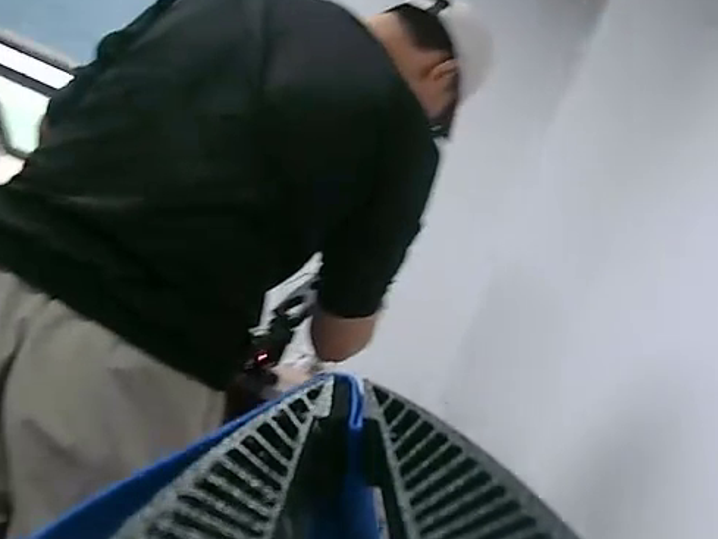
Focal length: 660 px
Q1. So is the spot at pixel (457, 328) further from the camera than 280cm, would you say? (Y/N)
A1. N

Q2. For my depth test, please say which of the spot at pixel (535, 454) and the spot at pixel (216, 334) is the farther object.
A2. the spot at pixel (535, 454)

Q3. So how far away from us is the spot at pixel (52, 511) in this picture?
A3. Looks like 62.4cm.

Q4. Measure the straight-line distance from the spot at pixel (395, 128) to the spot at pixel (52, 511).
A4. My estimate is 50.6cm.

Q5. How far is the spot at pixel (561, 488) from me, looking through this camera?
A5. Approximately 99.2cm.

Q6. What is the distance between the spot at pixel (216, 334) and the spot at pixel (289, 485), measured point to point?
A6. 61.3cm

